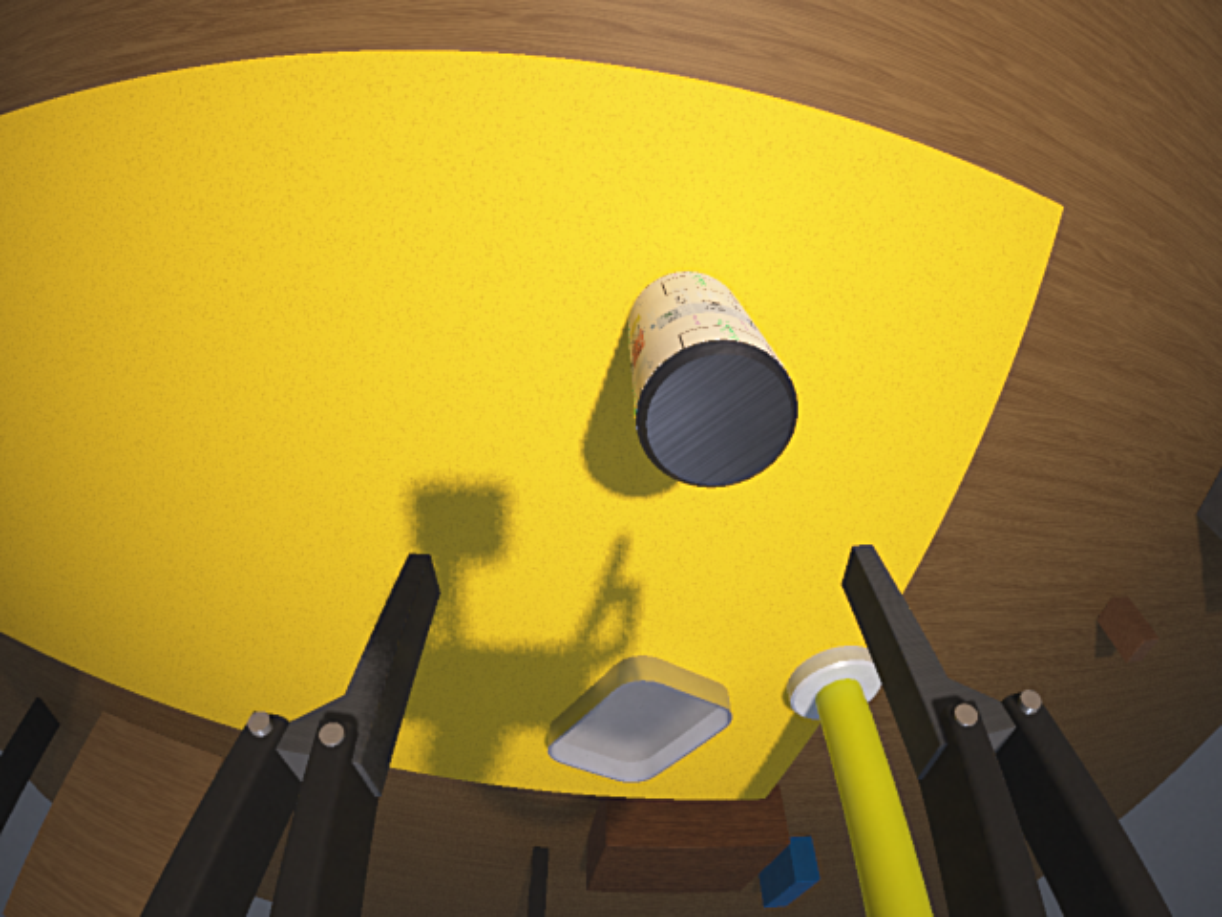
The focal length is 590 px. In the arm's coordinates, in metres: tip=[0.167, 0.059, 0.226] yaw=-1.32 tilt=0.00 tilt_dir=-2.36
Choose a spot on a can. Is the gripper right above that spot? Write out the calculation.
Can: at (705, 384)
Spot straight below the gripper: (623, 298)
Gap right in the image ≈ 0.028 m
Gap up in the image ≈ 0.001 m
Image right, in the arm's axes = (cos(yaw), sin(yaw)) = (cos(-1.32), sin(-1.32)) = (0.248, -0.969)
Image up, in the arm's axes = (-sin(yaw), cos(yaw)) = (0.969, 0.248)
Move = gap right · image right + gap up · image up = 0.028 · (0.248, -0.969) + 0.001 · (0.969, 0.248) = (0.008, -0.027) m
Target = tip + move = (0.167, 0.059) + (0.008, -0.027) = (0.175, 0.032) m
Length of the move = √(0.008² + (-0.027)²) = 0.028 m
Lined up (within 0.02 m)? 0.028 ≥ 0.02, so no
